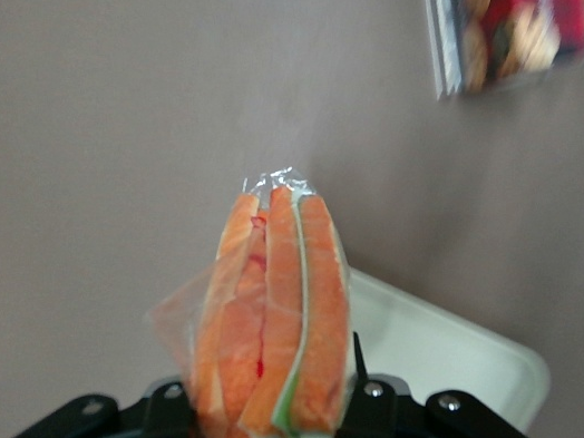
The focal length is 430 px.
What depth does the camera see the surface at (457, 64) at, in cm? approximately 32.7 cm
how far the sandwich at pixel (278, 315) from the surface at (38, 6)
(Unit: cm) approximately 36.6 cm
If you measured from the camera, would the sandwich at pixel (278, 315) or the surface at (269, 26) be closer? the sandwich at pixel (278, 315)
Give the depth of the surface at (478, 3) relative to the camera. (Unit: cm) approximately 26.2 cm
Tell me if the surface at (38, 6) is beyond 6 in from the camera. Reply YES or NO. YES
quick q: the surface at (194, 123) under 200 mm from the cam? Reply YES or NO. NO
